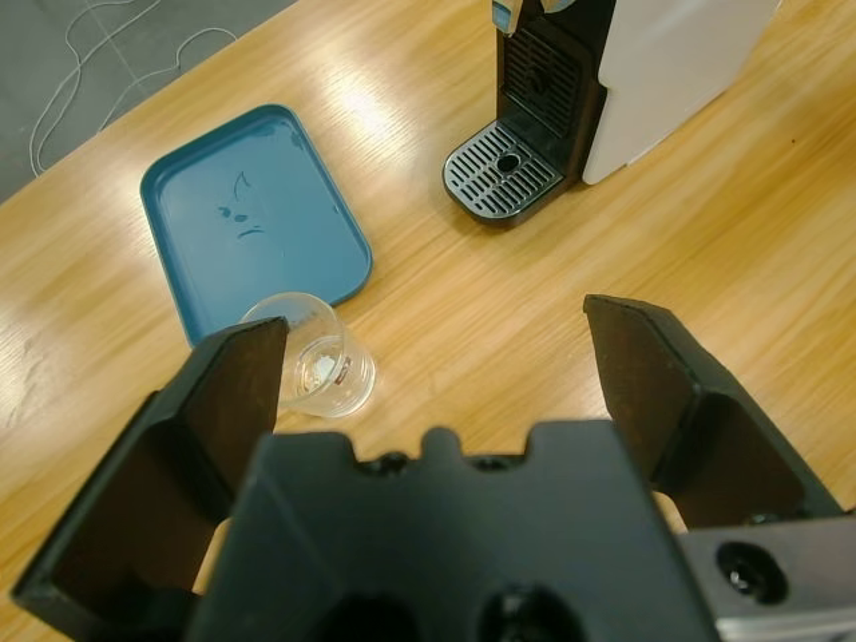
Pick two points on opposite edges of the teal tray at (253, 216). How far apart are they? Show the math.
Real size ~ 17.6 cm
Opposite edges: (159, 251), (339, 191)
Size in pixels = sqrt((339 - 159)**2 + (251 - 191)**2) = 190 px
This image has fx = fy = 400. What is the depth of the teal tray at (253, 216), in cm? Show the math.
Distance = focal length * real size / size in pixels = 400 * 17.6 / 190 = 37.1 cm
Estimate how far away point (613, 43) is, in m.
0.21
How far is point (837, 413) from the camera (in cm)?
26.4
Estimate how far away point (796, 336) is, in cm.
28.2
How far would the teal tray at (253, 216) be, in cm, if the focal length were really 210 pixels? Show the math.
Distance = focal length * real size / size in pixels = 210 * 17.6 / 190 = 19.5 cm
